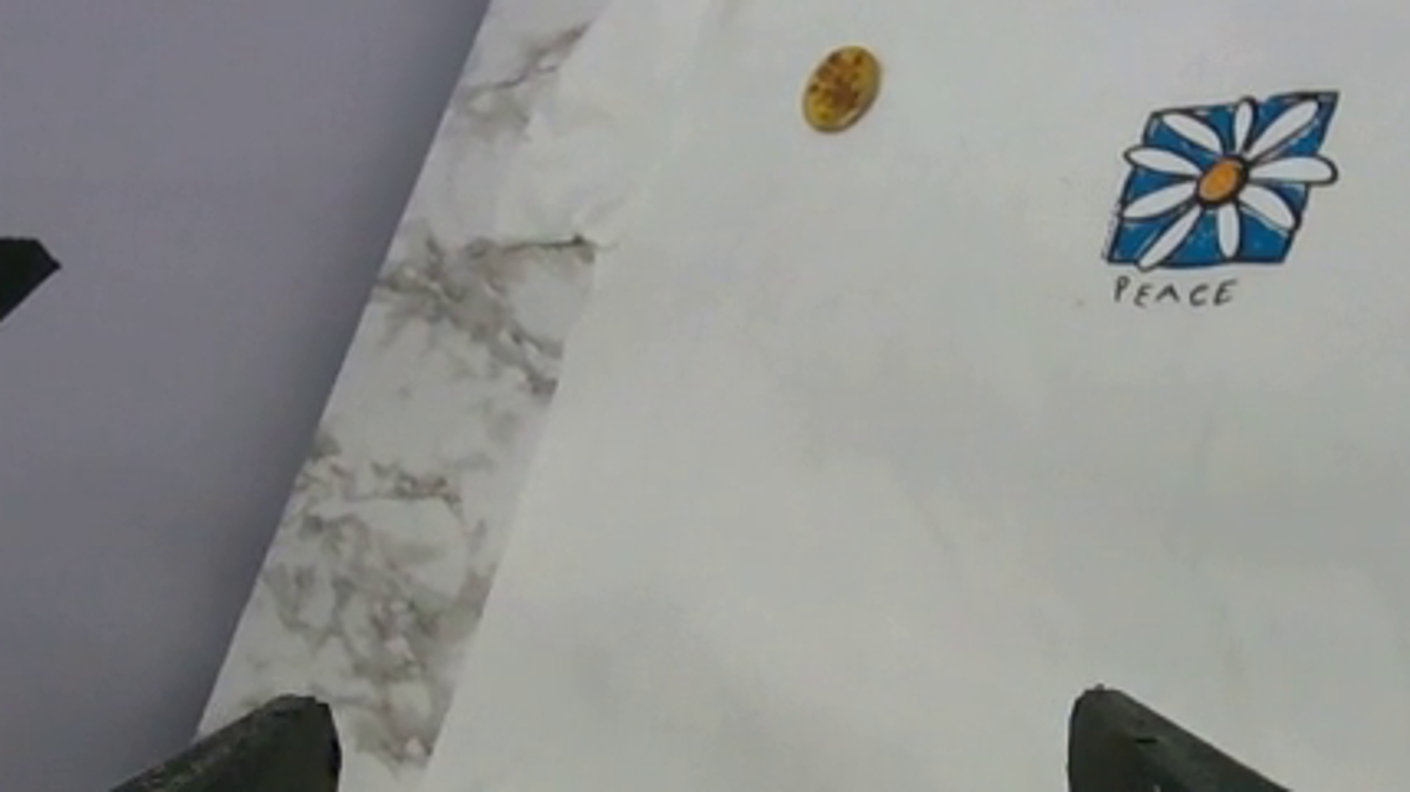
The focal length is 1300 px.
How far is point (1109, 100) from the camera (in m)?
0.539
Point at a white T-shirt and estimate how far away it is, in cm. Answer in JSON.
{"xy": [1175, 363], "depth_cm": 48.3}
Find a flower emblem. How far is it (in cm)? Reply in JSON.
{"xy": [1217, 185], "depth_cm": 49.4}
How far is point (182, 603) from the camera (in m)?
0.863
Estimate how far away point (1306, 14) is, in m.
0.492
